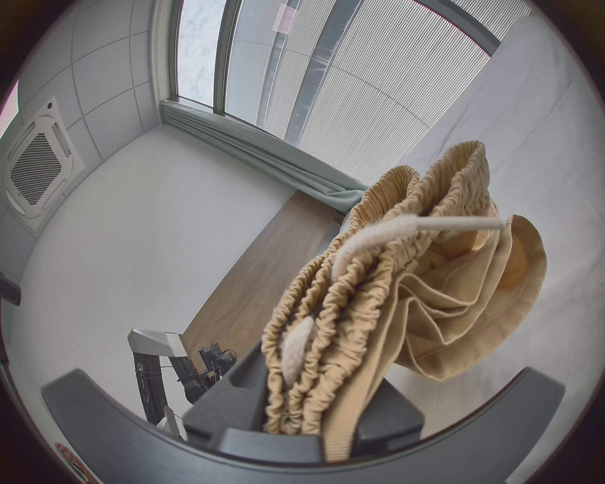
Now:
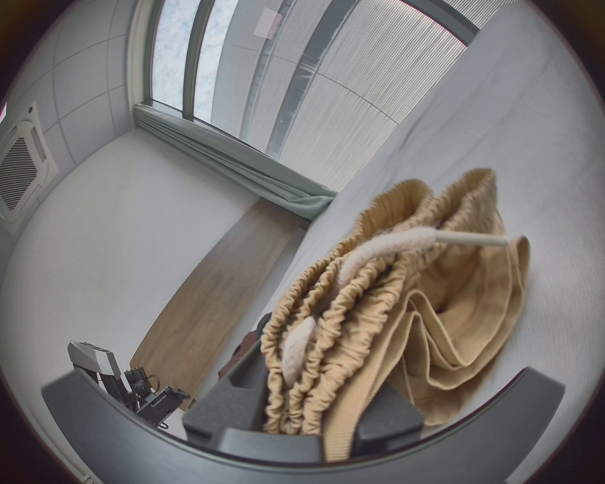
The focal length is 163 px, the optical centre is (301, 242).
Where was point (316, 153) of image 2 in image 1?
[352, 150]
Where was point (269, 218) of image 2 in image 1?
[306, 210]
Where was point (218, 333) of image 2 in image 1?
[265, 317]
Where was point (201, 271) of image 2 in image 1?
[247, 260]
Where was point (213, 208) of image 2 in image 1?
[252, 200]
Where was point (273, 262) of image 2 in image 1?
[313, 251]
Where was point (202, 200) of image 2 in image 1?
[240, 193]
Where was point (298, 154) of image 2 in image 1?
[334, 150]
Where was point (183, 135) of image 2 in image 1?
[216, 129]
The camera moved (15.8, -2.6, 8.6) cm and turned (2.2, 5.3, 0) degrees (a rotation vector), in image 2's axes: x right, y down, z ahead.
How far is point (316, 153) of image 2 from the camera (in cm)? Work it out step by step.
In image 1: (352, 150)
Lens distortion: too large to triangulate
Depth ≈ 98.4 cm
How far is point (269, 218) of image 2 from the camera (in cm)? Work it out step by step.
In image 1: (306, 210)
Lens distortion: small
Corrected for the turn = (306, 210) rotated by (-2.2, -5.3, 0) degrees = (291, 216)
Parallax in x = 291 - 269 = 22 px
Pixels from centre = 291 - 301 = -10 px
Depth = (focal length × move right - pixels from centre × move ahead) / parallax = (163 × 15.8 - (-10) × 8.6) / 22 = (2575.4 - (-86)) / 22 = 2661.4 / 22 = 121.0 cm
